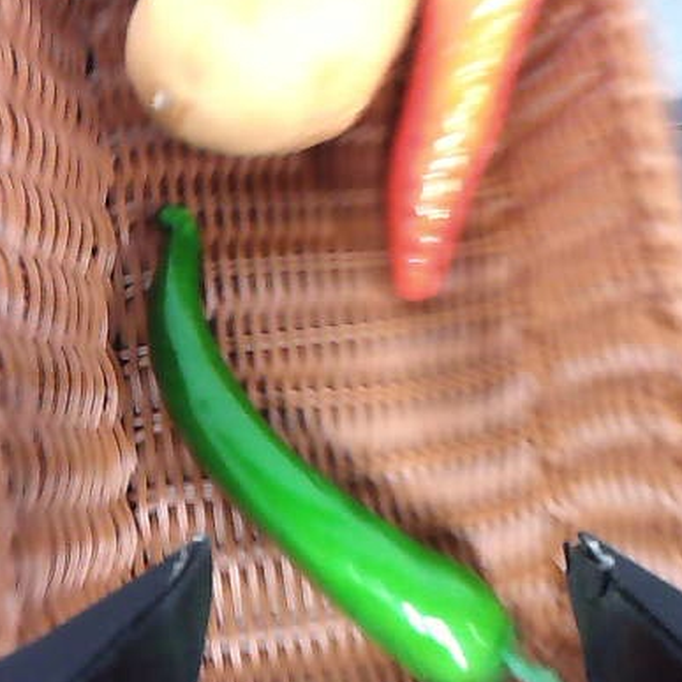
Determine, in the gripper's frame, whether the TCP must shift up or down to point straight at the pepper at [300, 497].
down

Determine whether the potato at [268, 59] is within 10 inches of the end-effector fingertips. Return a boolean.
true

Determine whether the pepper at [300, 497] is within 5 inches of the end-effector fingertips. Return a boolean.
true

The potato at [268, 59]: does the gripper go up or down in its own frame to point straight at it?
up

